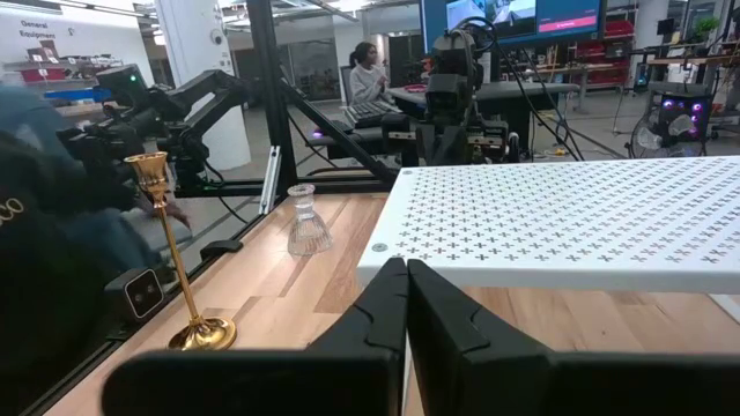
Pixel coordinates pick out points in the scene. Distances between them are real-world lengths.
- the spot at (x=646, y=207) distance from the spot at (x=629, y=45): 5.385m
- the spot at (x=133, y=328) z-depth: 0.404m
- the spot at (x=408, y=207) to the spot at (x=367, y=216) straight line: 0.356m
